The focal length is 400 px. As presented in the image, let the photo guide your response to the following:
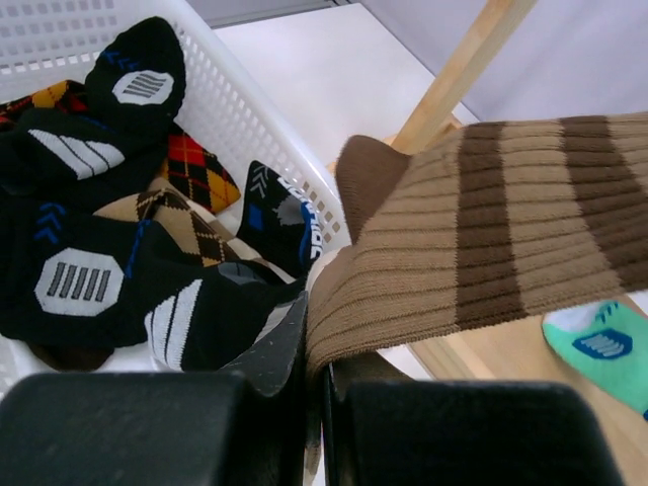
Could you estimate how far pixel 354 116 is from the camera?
51.1cm

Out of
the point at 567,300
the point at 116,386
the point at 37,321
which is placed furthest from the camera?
the point at 37,321

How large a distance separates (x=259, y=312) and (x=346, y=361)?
0.13 m

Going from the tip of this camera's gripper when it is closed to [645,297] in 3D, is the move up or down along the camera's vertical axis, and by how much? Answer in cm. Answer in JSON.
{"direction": "down", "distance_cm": 4.8}

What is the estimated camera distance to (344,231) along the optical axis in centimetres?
29.5

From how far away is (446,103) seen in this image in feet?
1.17

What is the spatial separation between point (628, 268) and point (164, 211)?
11.01 inches

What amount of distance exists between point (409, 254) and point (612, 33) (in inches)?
22.30

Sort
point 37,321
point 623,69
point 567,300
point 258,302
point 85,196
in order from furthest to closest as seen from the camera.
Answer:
point 623,69 → point 85,196 → point 37,321 → point 258,302 → point 567,300

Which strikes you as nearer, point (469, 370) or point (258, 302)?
point (258, 302)

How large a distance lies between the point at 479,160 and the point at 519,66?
57.7 centimetres

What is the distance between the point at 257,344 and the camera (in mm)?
94

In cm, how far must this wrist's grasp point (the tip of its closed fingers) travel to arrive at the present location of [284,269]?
20.0

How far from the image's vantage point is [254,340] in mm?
201

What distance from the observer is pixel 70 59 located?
0.35 m

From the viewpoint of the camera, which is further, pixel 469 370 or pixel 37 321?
pixel 469 370

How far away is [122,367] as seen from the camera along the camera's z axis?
10.77 inches

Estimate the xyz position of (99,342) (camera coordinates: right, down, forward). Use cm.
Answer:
(-14.8, 6.4, 26.0)

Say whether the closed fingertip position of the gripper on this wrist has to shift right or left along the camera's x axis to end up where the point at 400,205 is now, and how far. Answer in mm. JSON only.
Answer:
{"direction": "right", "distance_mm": 20}

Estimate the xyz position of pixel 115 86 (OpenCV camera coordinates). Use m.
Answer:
(-0.180, -0.139, 0.341)

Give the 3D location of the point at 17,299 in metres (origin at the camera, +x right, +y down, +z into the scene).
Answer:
(-0.191, 0.033, 0.245)

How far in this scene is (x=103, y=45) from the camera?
360 millimetres

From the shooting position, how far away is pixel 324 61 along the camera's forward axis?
549 mm

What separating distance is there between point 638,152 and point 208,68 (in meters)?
0.34

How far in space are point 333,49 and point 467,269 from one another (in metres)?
0.57

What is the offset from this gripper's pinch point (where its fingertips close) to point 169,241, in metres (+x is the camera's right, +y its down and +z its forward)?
(-0.094, -0.023, 0.103)

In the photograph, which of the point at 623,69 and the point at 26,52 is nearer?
the point at 26,52
